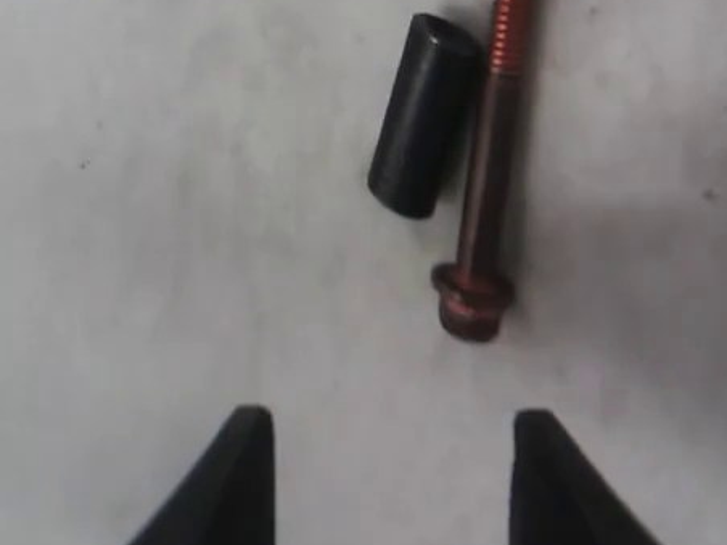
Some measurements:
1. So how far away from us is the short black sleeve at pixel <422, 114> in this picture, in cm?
17.7 centimetres
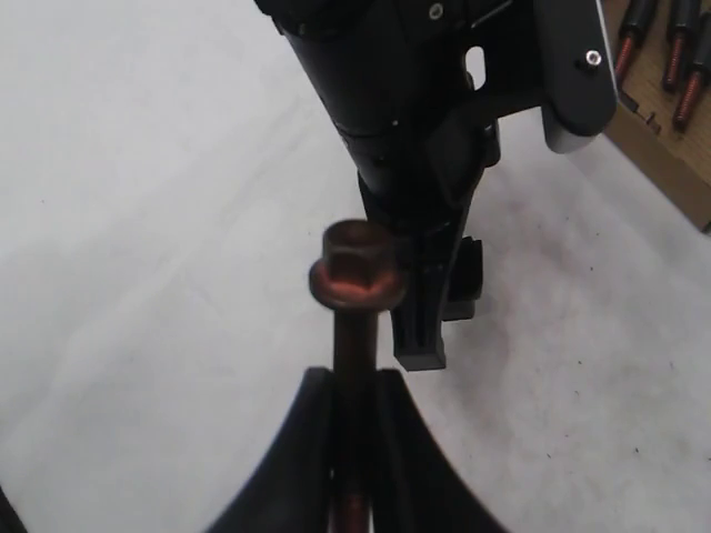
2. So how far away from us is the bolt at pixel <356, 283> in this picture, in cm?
9.7 centimetres
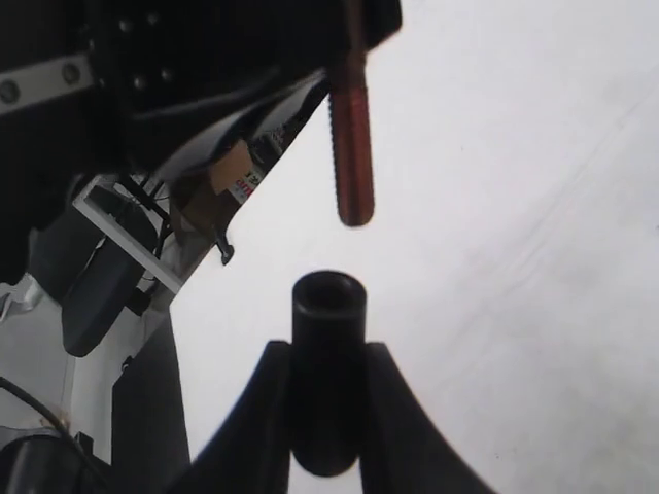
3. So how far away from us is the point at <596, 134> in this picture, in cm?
36.3 centimetres
